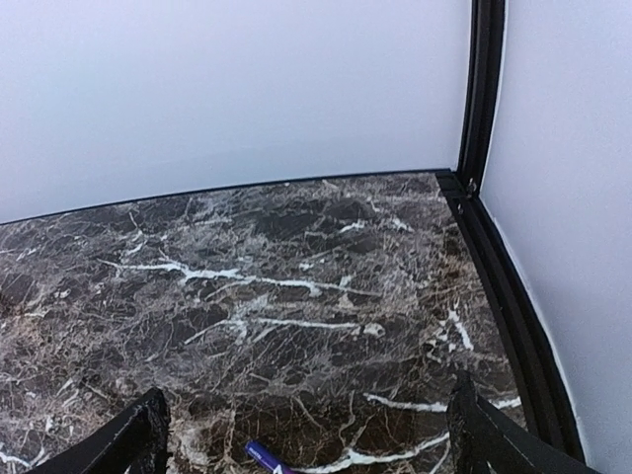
[request] Find the distance between point (x=281, y=192) and the camera.
[reply] I'd estimate 41.1 centimeters.
[request] Is the separation between point (x=244, y=304) and the camera under 53 centimeters? Write 1 for yes and 0 for no.
[reply] 1
[request] distance from camera to point (x=36, y=244)?
[reply] About 41.2 centimeters from the camera.
[request] Point (x=219, y=106) and point (x=464, y=401): which one is nearer to the camera?
[reply] Point (x=464, y=401) is nearer.
[request] Which is the closer of the two, point (x=438, y=266) or point (x=304, y=222)?
[reply] Point (x=438, y=266).
[request] Not the pixel distance, the real one: how far is point (x=36, y=244) from point (x=219, y=106)?
[reply] Estimated: 36.0 centimeters.
